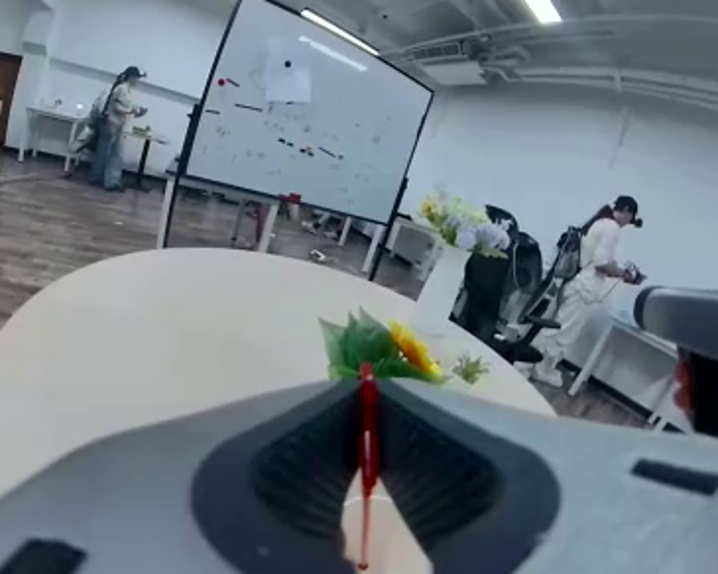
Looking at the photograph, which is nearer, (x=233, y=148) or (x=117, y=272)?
(x=117, y=272)

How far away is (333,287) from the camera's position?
2.775 feet

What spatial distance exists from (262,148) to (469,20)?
3.807 metres

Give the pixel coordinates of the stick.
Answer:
(368,468)

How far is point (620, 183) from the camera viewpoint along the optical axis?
7.368 feet

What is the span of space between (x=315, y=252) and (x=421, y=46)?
10.587ft

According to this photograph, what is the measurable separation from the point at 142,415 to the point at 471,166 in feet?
13.862

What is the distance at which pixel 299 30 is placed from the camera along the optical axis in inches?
40.95

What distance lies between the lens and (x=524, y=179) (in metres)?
3.086

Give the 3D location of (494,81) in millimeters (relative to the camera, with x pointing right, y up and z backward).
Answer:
(1966, 2882, -3327)

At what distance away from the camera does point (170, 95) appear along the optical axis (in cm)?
346.1

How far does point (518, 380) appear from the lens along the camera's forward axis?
0.663 meters

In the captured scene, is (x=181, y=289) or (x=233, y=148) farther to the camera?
(x=233, y=148)

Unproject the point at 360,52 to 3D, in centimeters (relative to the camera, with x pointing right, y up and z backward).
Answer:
(0.3, 119.5, -121.3)

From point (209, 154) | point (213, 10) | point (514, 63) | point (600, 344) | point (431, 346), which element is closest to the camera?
point (431, 346)

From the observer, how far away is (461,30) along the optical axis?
3.094 metres

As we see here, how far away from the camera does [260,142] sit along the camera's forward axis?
48.40 inches

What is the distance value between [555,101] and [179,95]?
17.539ft
